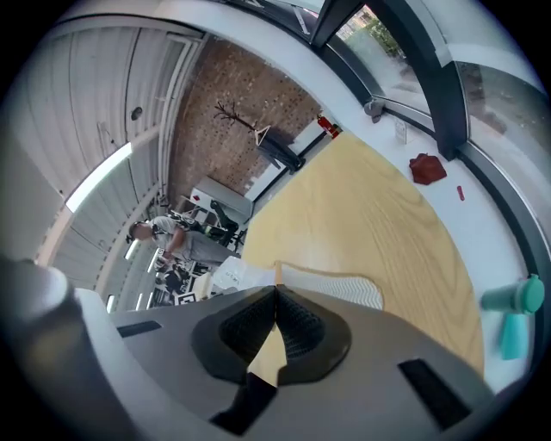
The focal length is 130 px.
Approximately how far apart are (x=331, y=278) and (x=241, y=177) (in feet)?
10.243

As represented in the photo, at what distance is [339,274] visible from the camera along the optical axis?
0.186 meters

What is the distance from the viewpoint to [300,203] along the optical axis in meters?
0.373

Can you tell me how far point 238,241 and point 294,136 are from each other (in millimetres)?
2439

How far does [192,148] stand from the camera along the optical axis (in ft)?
7.796

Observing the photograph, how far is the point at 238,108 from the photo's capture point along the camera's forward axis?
1755 millimetres

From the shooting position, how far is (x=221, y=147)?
2.384m

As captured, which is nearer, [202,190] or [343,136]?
[343,136]

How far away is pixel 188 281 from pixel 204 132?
3.548 meters

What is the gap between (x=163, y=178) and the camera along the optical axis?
2.671m

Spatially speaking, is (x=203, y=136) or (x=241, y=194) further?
(x=241, y=194)

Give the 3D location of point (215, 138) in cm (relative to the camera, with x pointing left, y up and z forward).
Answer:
(121.6, 168.9, 221.8)

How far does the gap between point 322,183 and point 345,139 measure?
0.517 feet

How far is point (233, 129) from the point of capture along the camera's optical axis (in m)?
2.081

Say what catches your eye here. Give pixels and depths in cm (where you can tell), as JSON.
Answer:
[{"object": "bag", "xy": [225, 271]}, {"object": "ribbed sole", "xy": [337, 288], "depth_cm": 17.6}, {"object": "teal bottle", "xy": [514, 298]}]

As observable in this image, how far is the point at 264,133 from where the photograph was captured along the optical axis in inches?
73.10

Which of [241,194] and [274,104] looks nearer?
[274,104]

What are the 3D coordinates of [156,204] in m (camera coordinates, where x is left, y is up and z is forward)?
(3.799, 0.556, 3.247)
